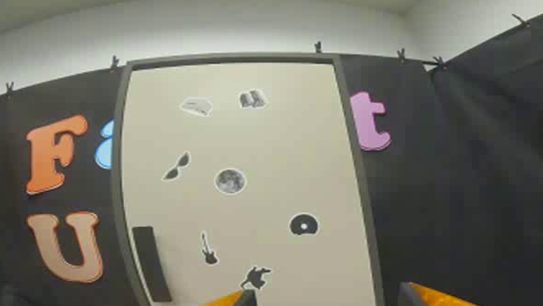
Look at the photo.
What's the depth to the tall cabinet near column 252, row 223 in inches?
17 inches, roughly.

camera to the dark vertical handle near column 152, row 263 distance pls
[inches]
15 inches, roughly.

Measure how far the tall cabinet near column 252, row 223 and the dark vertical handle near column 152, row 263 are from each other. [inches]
Looks like 6 inches.

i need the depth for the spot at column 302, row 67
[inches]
It's about 21 inches away.

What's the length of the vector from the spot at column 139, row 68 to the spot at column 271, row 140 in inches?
Approximately 11 inches.

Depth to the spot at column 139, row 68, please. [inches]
It's 19 inches away.

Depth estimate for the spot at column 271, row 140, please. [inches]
That's 19 inches.

